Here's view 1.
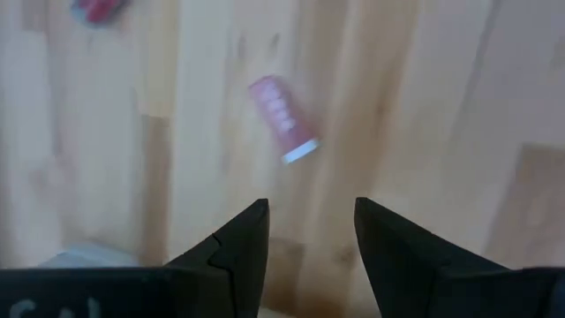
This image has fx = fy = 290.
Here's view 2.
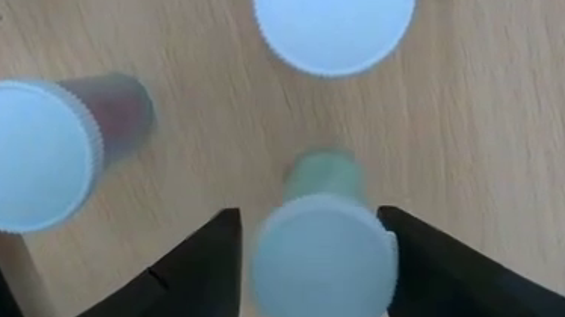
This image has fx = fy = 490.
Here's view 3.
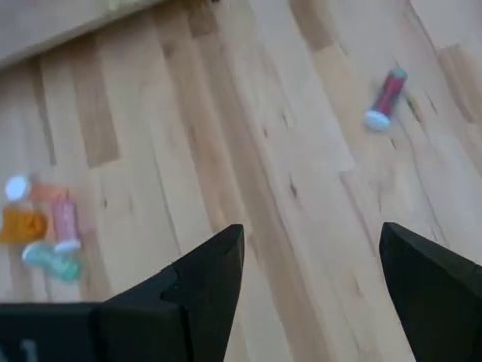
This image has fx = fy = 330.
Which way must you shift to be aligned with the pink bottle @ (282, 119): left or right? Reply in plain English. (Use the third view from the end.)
In the photo, the pink bottle @ (282, 119) is found to the left of the gripper.
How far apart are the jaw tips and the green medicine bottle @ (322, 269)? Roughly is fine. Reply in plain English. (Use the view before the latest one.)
The green medicine bottle @ (322, 269) lies roughly 2 cm from the fingertips.
